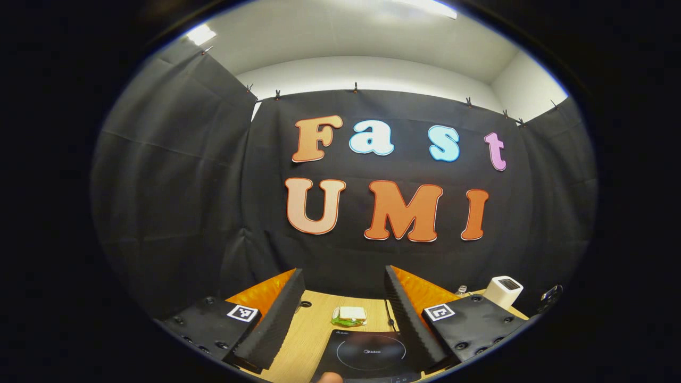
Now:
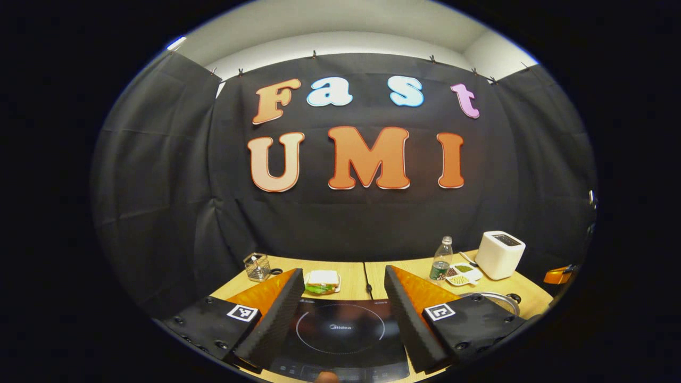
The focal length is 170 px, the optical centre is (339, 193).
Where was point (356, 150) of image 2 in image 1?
[394, 205]
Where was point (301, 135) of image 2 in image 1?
[342, 184]
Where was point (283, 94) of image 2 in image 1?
[324, 132]
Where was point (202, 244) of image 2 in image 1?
[228, 273]
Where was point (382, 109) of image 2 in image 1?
[421, 163]
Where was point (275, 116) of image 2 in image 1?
[317, 157]
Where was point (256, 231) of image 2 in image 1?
[282, 262]
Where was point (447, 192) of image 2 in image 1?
[467, 244]
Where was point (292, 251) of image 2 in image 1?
[320, 286]
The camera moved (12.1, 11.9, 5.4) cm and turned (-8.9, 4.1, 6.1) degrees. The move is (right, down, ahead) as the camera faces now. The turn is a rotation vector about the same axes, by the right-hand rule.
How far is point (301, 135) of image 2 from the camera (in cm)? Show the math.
Same point in image 1: (342, 184)
Lens distortion: too large to triangulate
Depth ≈ 71.8 cm
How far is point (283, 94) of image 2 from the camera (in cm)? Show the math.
Same point in image 1: (324, 132)
Lens distortion: too large to triangulate
Depth ≈ 74.4 cm
